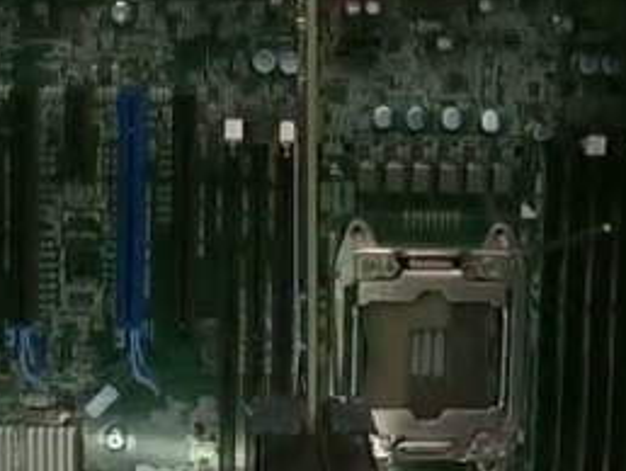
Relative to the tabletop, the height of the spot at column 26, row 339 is 0 cm.
